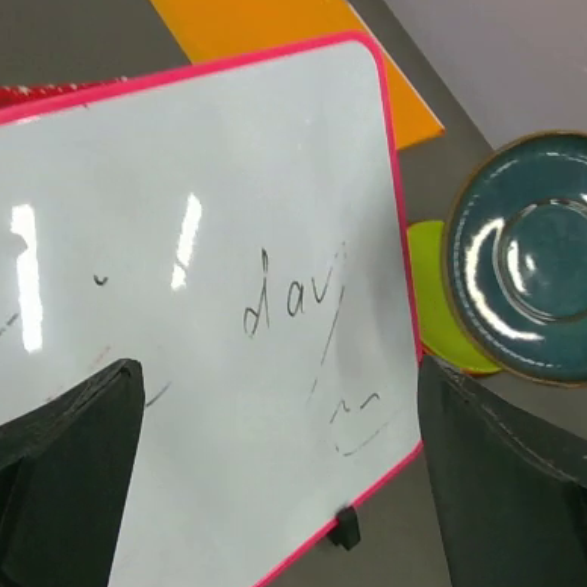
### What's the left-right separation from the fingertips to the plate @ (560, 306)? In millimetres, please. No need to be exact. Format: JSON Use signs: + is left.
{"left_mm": -154}

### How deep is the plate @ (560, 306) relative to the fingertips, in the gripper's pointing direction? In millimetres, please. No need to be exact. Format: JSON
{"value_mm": 122}

